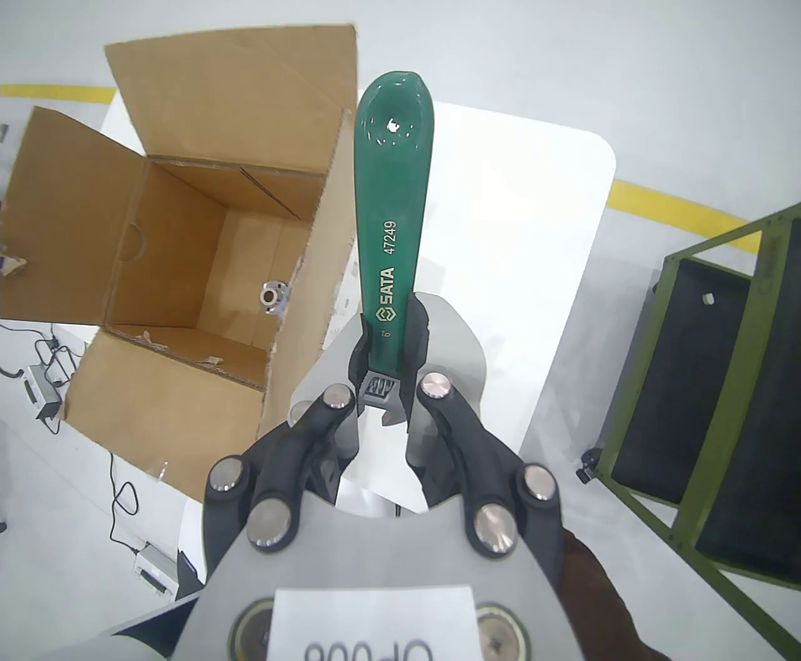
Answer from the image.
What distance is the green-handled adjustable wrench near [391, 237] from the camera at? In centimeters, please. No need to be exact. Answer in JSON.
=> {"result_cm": 9}
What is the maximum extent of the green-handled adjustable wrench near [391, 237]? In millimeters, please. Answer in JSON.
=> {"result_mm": 122}
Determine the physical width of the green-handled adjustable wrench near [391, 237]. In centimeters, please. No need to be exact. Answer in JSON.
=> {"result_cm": 2}
